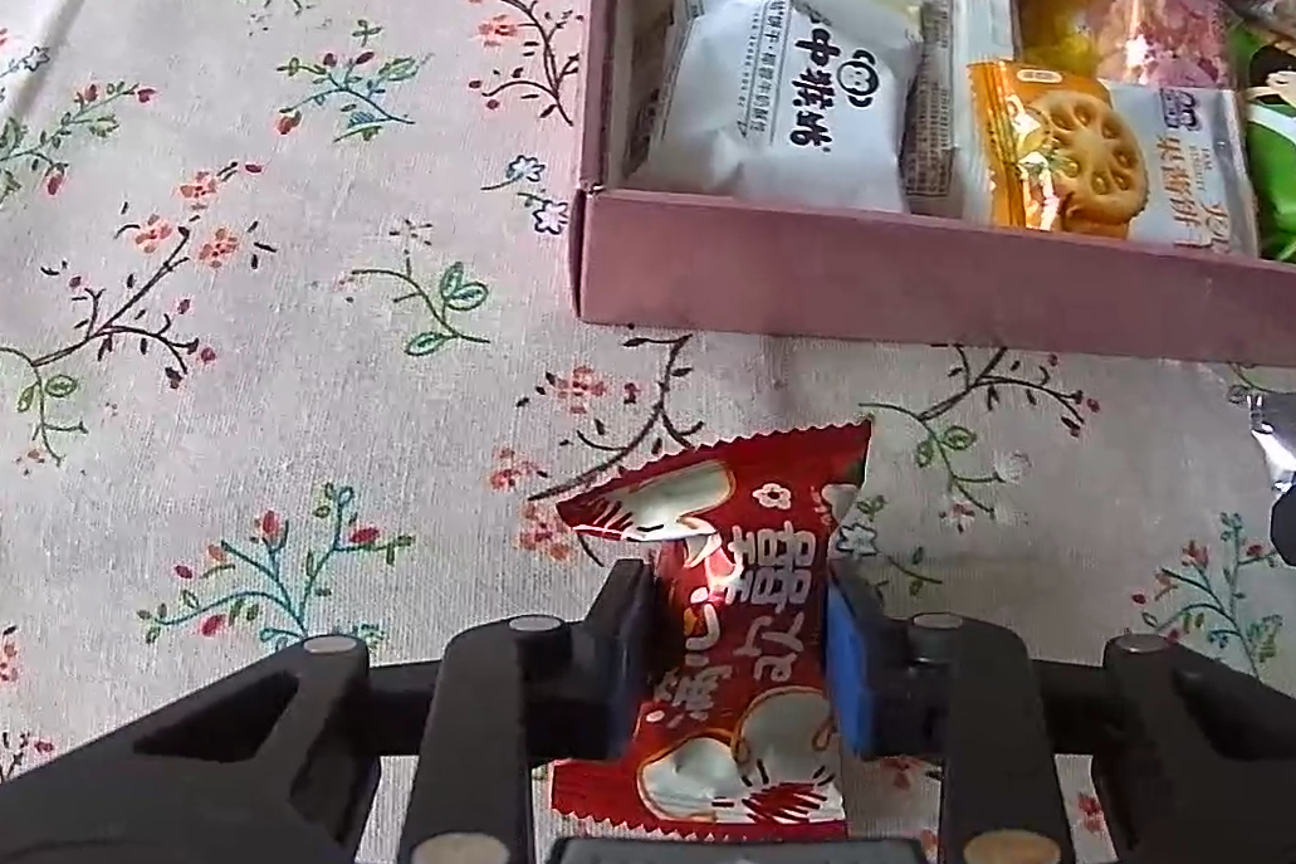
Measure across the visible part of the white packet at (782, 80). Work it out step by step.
Actual size: about 5.0 cm
Opposite edges: (667, 62), (905, 100)
Apparent size = sqrt((905 - 667)^2 + (100 - 62)^2) = 241 px
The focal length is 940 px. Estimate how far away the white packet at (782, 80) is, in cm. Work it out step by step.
Distance from the camera = focal length * actual size / apparent size = 940 * 5.0 / 241 = 19.5 cm
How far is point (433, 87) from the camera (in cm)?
21.7
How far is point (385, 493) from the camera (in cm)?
17.0
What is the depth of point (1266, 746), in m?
0.07
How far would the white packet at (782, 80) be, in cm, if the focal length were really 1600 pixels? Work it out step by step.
Distance from the camera = focal length * actual size / apparent size = 1600 * 5.0 / 241 = 33.2 cm
